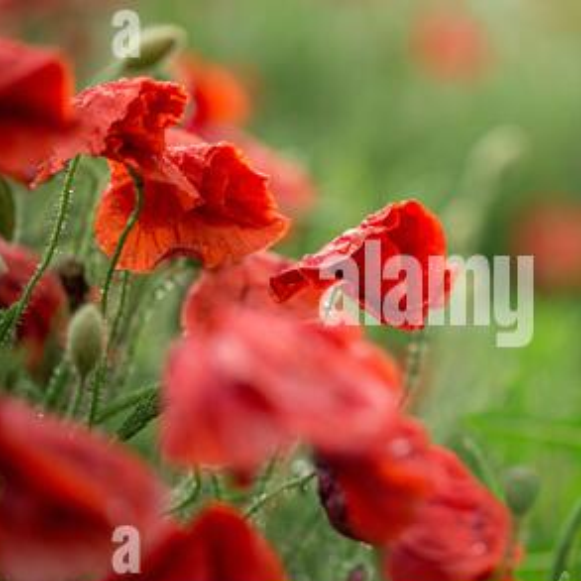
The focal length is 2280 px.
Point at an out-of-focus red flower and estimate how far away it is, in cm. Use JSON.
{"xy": [274, 391], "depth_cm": 52.0}
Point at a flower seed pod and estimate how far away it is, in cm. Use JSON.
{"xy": [86, 340], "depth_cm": 63.4}
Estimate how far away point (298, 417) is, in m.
0.52
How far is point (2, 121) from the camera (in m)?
0.56
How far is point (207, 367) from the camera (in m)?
0.52
